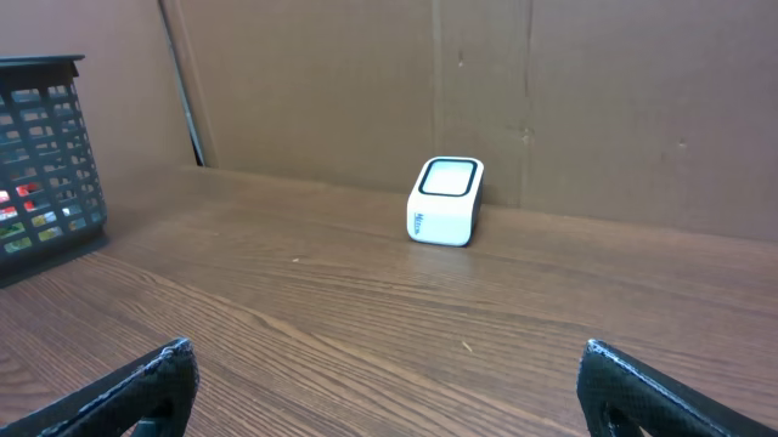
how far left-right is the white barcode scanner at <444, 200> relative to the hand Right 7.5 centimeters.
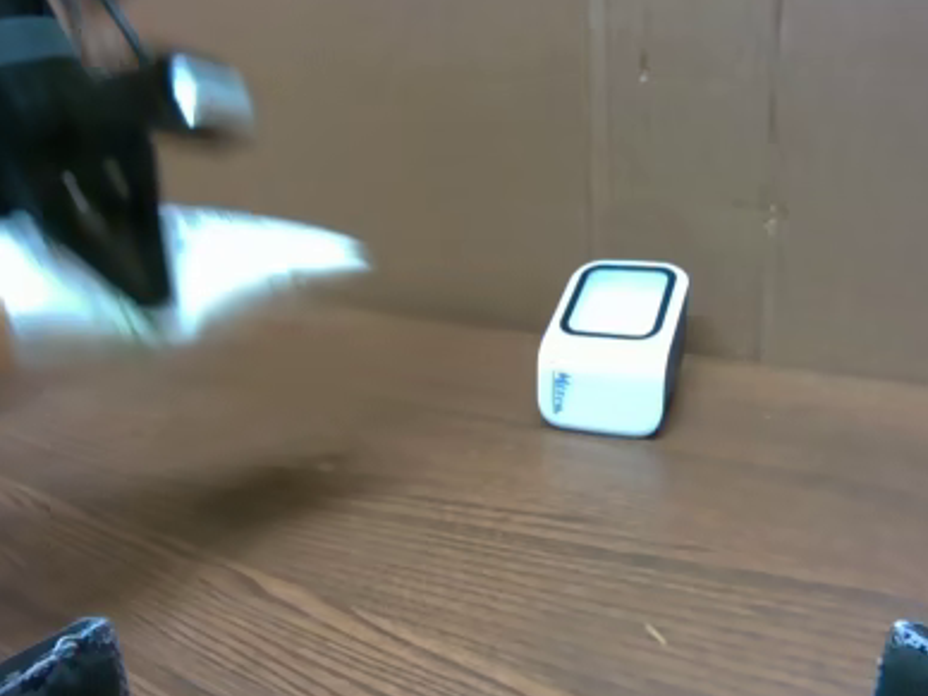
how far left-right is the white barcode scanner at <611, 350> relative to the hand Right 7.5 centimeters.
